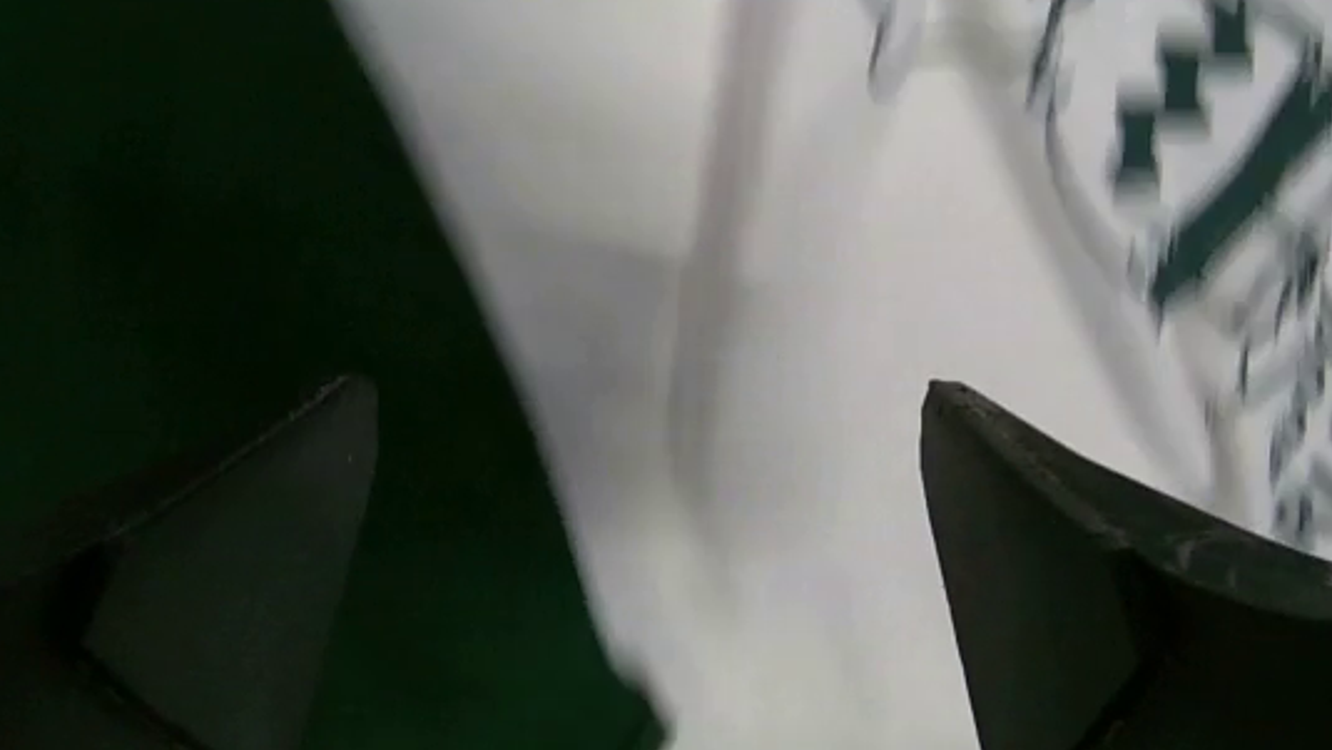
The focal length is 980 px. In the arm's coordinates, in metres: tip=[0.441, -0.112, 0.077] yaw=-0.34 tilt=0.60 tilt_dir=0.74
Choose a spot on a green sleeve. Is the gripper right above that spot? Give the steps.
Green sleeve: pixel (125, 183)
Going straight down, the gripper lands at: (564, 272)
Error right in the picture ≈ -0.078 m
Error up in the picture ≈ 0.025 m
Picture right, in the arm's axes = (cos(yaw), sin(yaw)) = (cos(-0.34), sin(-0.34)) = (0.943, -0.333)
Picture up, in the arm's axes = (-sin(yaw), cos(yaw)) = (0.333, 0.943)
Move = error right × picture right + error up × picture up = -0.078 × (0.943, -0.333) + 0.025 × (0.333, 0.943) = (-0.065, 0.050) m
New position = tip + move = (0.441, -0.112) + (-0.065, 0.050) = (0.376, -0.062) m
Distance to move = √((-0.065)² + 0.050²) = 0.082 m
Lined up (within 0.02 m)? 0.082 ≥ 0.02, so no
